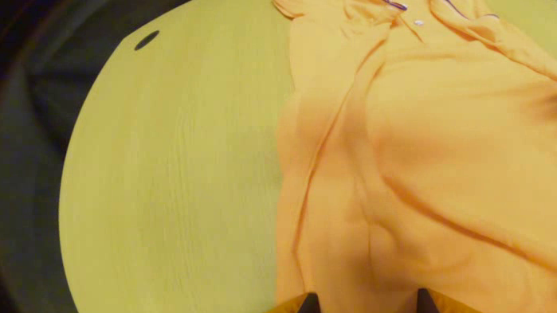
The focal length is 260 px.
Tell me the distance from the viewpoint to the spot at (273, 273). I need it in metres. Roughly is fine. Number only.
0.15
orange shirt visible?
Yep.
